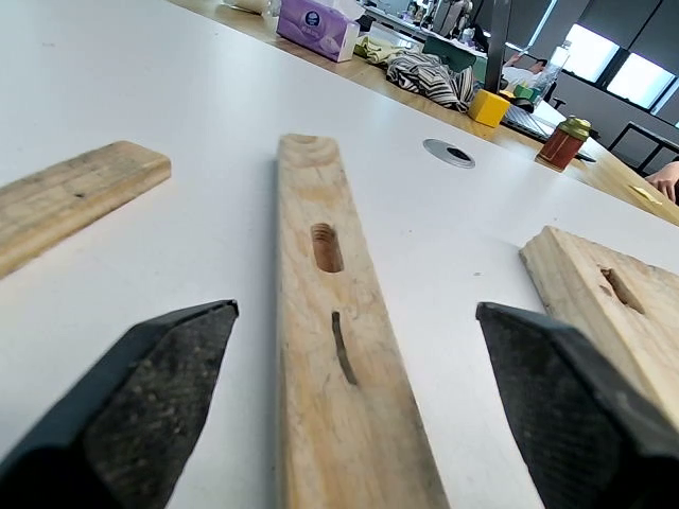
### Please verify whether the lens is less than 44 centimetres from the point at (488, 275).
yes

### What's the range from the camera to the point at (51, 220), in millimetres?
111 millimetres

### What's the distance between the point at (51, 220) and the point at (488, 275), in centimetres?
20.4 centimetres

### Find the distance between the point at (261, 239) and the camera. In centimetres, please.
15.2 centimetres

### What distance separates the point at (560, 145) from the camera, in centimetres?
52.2 centimetres

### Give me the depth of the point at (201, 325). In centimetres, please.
7.5 centimetres

